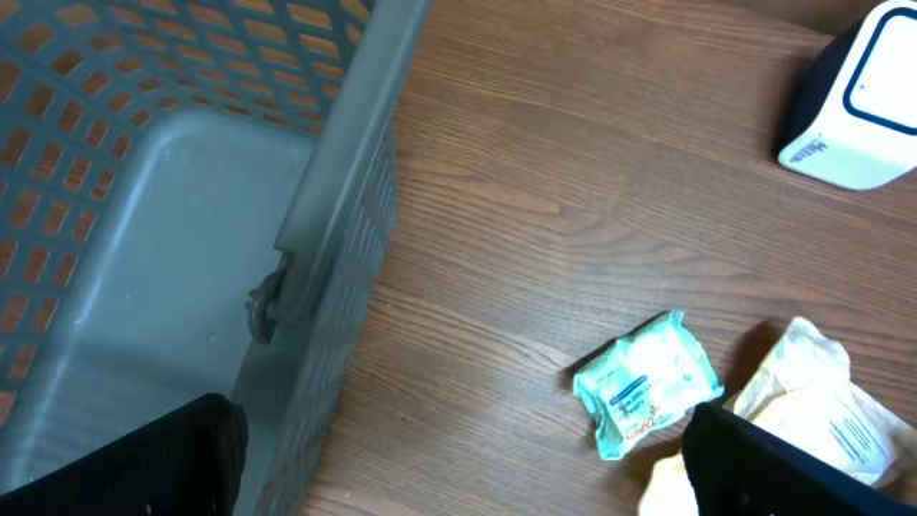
**Question:** Could you tell me the width of the packet seen at (648, 379)?
**Answer:** roughly 10.3 centimeters

**Question:** How far away from the viewer does the grey basket sit?
**Answer:** Roughly 39.7 centimeters from the viewpoint.

**Question:** Say the depth of the packet seen at (648, 379).
**Answer:** The packet seen at (648, 379) sits about 36.7 centimeters away.

